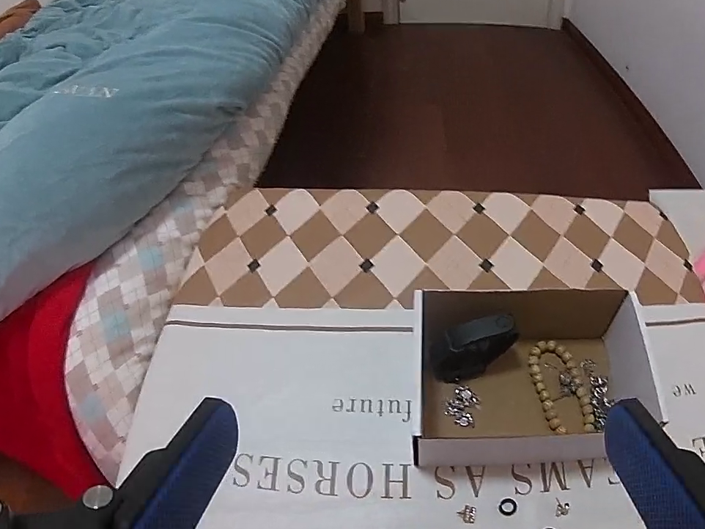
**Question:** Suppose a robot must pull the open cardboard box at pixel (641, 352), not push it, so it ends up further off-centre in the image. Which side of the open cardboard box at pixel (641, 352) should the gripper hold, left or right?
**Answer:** right

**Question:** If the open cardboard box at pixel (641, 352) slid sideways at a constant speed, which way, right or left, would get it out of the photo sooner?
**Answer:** right

